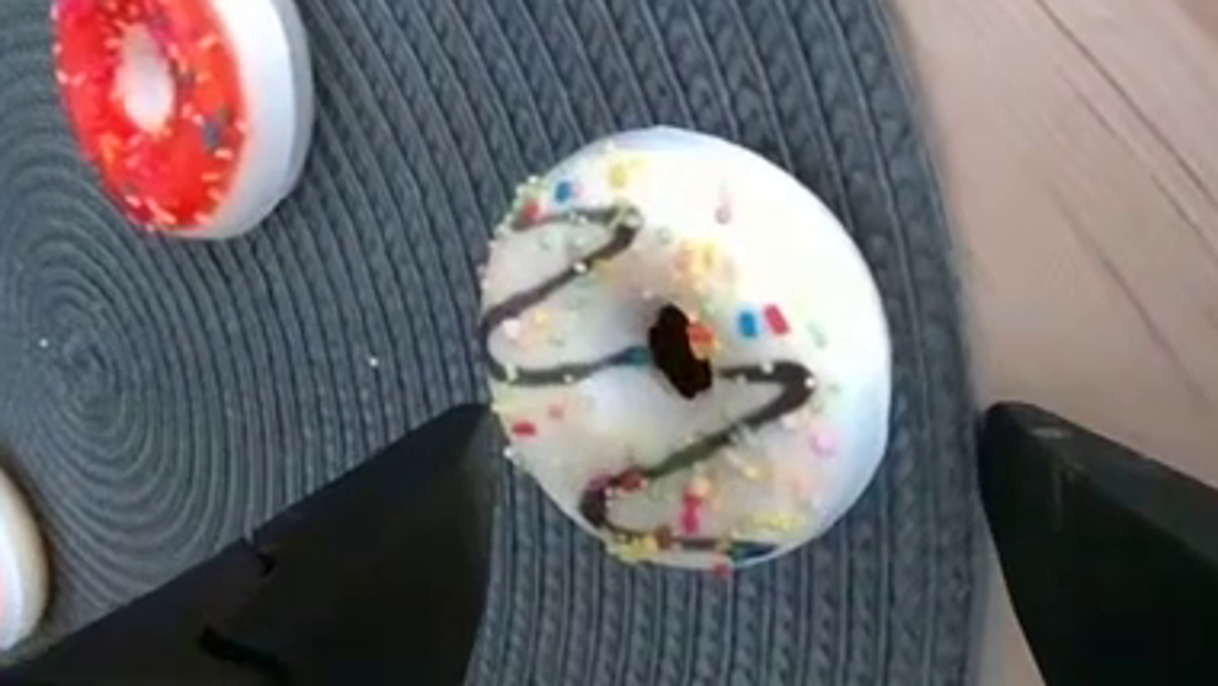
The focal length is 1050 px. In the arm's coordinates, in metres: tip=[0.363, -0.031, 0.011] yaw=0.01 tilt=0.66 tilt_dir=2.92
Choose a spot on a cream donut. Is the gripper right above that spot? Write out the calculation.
Cream donut: pixel (687, 347)
Where the gripper would land: (763, 447)
Gap right in the picture ≈ -0.006 m
Gap up in the picture ≈ 0.011 m
Picture right, in the arm's axes = (cos(yaw), sin(yaw)) = (cos(0.01), sin(0.01)) = (1.000, 0.010)
Picture up, in the arm's axes = (-sin(yaw), cos(yaw)) = (-0.010, 1.000)
Move = gap right × picture right + gap up × picture up = -0.006 × (1.000, 0.010) + 0.011 × (-0.010, 1.000) = (-0.006, 0.011) m
Goal = tip + move = (0.363, -0.031) + (-0.006, 0.011) = (0.357, -0.020) m
Distance to move = √((-0.006)² + 0.011²) = 0.013 m
Lined up (within 0.02 m)? 0.013 < 0.02, so yes
